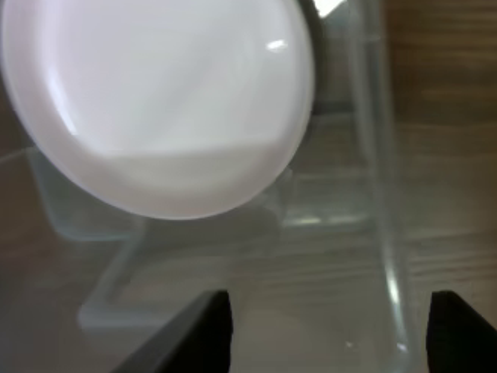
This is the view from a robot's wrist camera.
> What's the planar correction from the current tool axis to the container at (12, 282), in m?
The in-plane displacement from the gripper axis to the container at (12, 282) amounts to 0.26 m left and 0.20 m down.
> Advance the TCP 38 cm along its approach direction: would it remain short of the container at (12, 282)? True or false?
false
